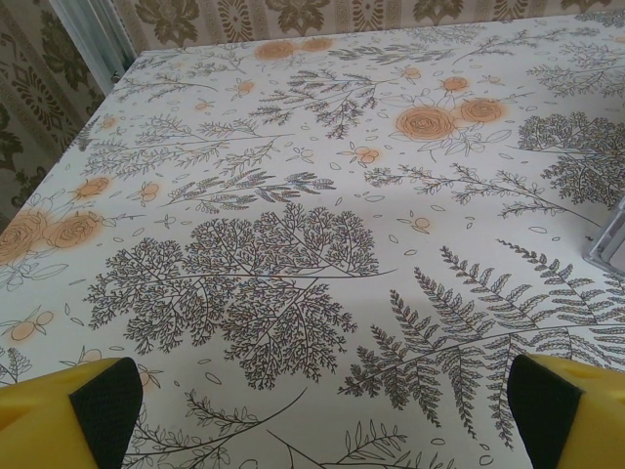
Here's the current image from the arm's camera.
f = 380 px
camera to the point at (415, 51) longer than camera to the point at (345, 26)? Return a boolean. false
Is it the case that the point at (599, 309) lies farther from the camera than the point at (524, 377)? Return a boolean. true
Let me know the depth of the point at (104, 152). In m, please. 0.287
